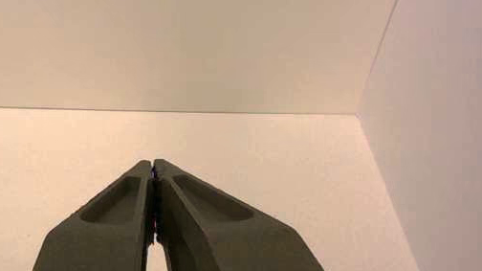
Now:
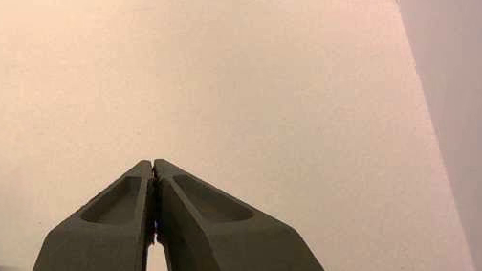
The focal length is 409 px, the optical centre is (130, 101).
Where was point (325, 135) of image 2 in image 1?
[302, 231]
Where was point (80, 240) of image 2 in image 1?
on the gripper
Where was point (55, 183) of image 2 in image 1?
out of view
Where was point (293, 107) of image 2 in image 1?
[272, 206]
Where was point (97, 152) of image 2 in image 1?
hidden
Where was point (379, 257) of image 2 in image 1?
out of view
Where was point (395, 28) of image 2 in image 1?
[357, 139]
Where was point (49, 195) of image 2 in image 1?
out of view
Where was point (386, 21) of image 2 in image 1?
[350, 133]
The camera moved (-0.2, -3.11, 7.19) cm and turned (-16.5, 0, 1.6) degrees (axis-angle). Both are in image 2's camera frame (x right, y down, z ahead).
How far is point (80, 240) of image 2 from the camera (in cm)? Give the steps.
Match in image 1: it moves with the camera, so can't triangulate
Depth by eye ≈ 8.0 cm
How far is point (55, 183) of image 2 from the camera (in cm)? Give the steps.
Match in image 1: out of view, so can't triangulate
Depth by eye ≈ 44.6 cm
